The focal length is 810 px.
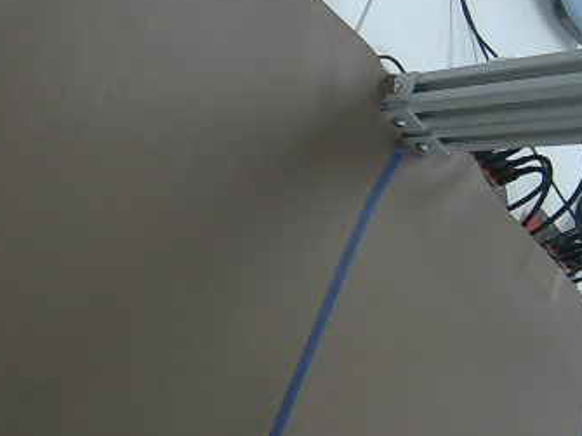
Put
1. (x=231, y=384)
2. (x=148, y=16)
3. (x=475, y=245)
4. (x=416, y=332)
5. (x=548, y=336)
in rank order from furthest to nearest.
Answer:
(x=548, y=336), (x=475, y=245), (x=416, y=332), (x=231, y=384), (x=148, y=16)

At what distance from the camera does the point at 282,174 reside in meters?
0.52

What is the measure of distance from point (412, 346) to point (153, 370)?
238 millimetres

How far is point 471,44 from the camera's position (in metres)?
0.85

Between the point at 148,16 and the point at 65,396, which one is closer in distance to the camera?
the point at 65,396

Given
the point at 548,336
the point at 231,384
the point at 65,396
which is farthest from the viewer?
the point at 548,336

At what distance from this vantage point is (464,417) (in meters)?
0.67

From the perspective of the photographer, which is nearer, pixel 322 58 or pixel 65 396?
pixel 65 396

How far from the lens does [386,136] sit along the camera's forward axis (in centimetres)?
59.4

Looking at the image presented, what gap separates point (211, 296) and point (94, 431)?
105 mm

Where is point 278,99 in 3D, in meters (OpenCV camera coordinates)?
(-0.008, -0.076, 0.520)

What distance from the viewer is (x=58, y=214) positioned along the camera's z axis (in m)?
0.41

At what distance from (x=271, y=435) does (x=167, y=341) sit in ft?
0.36

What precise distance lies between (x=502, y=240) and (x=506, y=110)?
202mm

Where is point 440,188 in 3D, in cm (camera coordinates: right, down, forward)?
(11.6, -2.3, 64.3)

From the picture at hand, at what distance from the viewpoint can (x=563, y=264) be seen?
909mm

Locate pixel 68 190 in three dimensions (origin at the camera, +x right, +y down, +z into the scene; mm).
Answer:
(-117, -15, 417)

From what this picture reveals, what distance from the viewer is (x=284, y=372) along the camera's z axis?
0.53 meters

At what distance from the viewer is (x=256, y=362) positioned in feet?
1.68

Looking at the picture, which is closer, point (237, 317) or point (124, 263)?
point (124, 263)

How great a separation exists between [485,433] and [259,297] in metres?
0.29

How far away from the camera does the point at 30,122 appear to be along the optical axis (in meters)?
0.40

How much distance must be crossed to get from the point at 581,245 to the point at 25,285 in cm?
69.4
